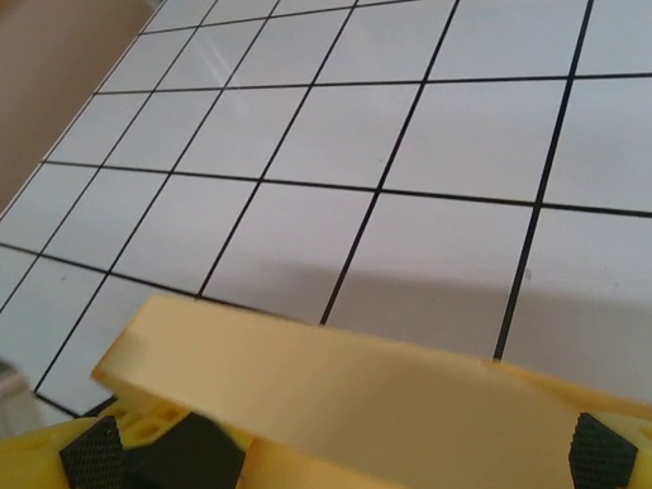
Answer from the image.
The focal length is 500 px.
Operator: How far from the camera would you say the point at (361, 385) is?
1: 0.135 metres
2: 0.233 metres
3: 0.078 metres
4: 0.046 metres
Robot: 1
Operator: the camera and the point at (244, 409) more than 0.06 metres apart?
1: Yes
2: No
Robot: 1
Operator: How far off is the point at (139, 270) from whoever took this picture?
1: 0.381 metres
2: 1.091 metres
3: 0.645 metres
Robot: 1
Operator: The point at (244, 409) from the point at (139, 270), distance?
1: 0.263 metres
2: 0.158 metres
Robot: 1
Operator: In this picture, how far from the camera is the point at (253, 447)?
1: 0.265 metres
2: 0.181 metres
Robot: 1
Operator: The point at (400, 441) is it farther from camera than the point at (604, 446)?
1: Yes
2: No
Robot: 1
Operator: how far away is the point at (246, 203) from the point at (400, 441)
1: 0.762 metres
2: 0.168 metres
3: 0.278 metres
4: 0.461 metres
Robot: 3
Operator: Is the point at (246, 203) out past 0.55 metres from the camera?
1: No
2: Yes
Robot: 1
